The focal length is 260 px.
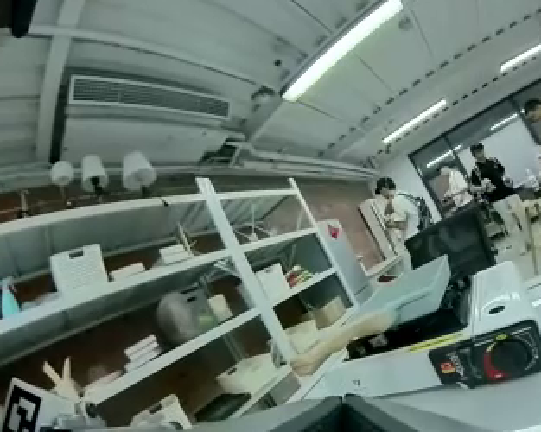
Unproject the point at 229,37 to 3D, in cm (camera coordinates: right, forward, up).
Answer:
(-38.0, 198.1, 139.2)

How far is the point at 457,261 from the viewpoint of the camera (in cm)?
128.0

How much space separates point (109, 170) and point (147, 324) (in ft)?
3.962

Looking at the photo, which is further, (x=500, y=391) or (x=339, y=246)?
(x=339, y=246)

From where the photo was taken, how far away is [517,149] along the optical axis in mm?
3494

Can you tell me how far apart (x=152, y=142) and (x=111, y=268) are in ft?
3.345

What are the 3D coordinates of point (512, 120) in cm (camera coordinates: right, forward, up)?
(425.7, 350.7, 206.6)

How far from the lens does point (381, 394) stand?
300 mm

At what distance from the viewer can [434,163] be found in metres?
4.458

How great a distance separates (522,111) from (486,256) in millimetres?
4542

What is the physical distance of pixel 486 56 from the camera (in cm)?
279.0

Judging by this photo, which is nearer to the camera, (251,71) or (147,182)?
(147,182)

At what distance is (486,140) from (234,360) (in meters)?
5.397

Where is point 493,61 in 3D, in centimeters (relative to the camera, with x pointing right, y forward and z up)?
(321.8, 296.9, 267.1)

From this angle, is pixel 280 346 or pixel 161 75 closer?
pixel 280 346

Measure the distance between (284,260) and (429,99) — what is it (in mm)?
3601

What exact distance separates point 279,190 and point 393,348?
211.6cm

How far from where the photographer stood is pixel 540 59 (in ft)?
9.937

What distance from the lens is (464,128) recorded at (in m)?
4.051

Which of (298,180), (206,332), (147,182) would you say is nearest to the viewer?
(206,332)

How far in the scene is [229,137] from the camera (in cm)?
271.5

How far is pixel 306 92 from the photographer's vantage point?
2.945 metres

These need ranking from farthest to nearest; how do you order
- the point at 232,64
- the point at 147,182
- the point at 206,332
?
1. the point at 232,64
2. the point at 147,182
3. the point at 206,332
